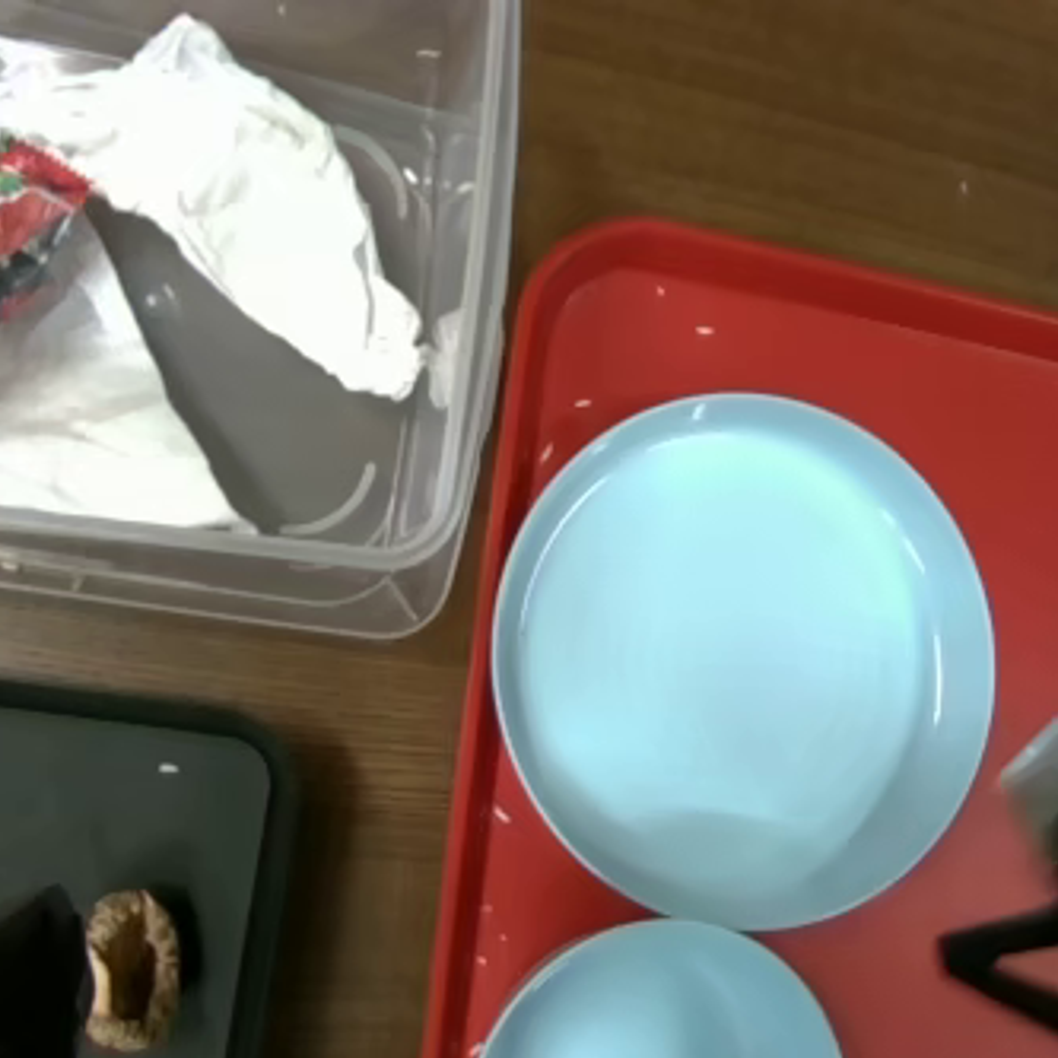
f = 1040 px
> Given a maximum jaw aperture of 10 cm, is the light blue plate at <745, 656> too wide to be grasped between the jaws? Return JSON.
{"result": true}
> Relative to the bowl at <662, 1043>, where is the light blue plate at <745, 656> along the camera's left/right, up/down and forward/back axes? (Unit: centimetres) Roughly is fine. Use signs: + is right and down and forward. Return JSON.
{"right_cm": 3, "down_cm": -13, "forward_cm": 3}
